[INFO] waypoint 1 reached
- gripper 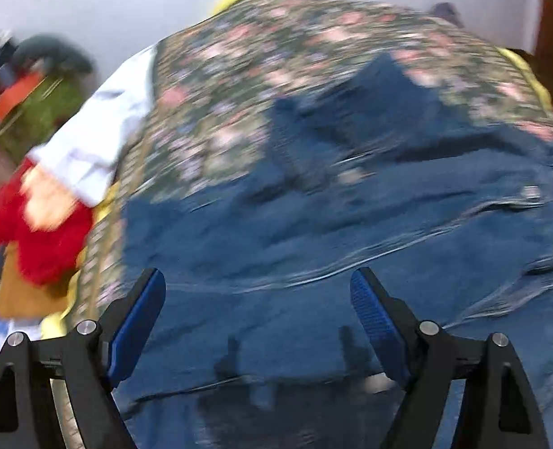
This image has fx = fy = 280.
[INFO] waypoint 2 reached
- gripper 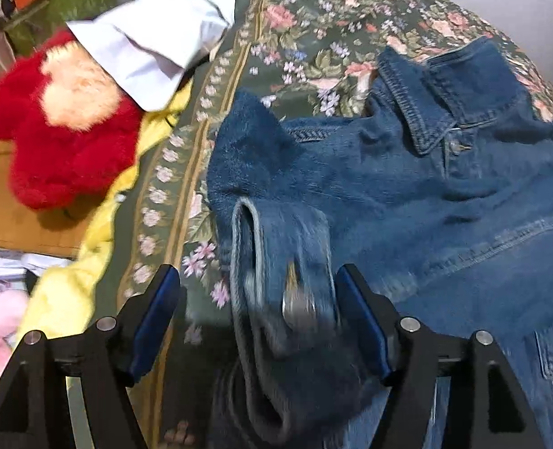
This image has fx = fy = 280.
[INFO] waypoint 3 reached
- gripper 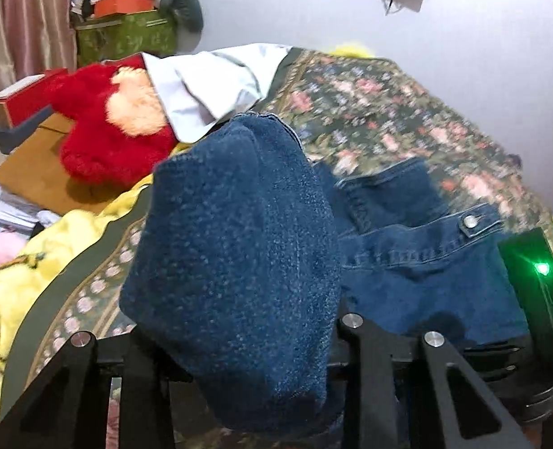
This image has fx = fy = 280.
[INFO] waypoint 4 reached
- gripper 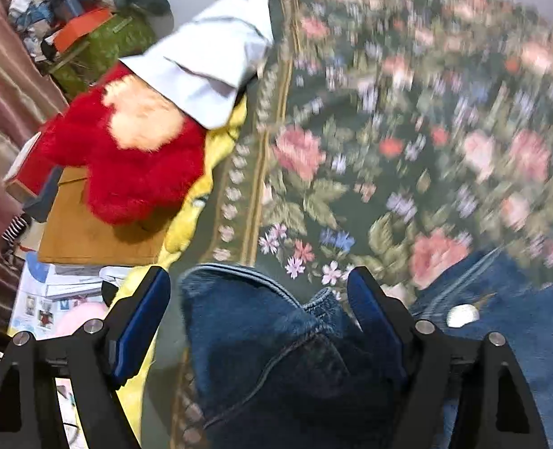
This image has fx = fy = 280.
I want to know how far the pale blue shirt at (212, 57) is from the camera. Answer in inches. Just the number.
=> 14.1
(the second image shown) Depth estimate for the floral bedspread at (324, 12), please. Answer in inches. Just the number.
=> 12.9
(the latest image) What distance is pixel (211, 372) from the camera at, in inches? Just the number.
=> 4.4
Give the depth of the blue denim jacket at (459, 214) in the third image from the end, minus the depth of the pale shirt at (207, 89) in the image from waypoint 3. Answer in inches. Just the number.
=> -9.2
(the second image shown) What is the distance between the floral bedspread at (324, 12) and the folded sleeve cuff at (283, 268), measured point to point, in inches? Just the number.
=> 16.0
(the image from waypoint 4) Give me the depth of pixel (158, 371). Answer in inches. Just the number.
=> 5.8
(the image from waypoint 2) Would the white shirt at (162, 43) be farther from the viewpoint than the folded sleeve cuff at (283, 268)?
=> Yes.
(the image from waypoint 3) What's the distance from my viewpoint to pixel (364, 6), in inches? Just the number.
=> 38.5
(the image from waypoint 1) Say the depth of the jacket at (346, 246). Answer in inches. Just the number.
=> 9.8
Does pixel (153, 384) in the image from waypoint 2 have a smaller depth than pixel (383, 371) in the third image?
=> No.
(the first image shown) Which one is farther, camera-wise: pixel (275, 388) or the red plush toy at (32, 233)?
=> red plush toy at (32, 233)
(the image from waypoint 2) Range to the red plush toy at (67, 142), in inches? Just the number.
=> 8.6
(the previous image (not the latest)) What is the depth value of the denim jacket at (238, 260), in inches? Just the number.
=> 2.3
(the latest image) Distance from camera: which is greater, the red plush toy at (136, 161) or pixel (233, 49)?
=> pixel (233, 49)
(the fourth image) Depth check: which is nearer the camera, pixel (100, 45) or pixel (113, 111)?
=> pixel (113, 111)
